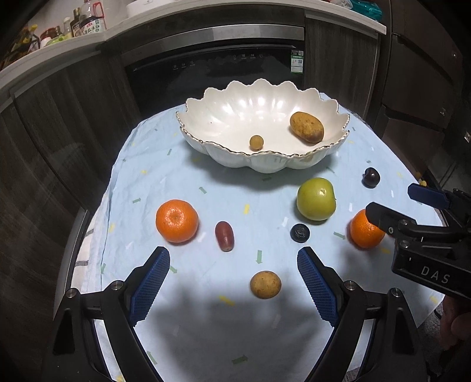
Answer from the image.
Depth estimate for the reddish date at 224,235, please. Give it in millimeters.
It's roughly 183 mm from the lens.

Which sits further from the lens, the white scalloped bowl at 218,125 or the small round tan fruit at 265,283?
Farther: the white scalloped bowl

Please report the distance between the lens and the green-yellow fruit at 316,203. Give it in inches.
The green-yellow fruit at 316,203 sits about 6.7 in away.

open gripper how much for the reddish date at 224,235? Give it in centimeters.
Just about 1.8 cm.

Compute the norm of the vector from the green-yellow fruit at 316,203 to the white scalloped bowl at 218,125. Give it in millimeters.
That's roughly 246 mm.

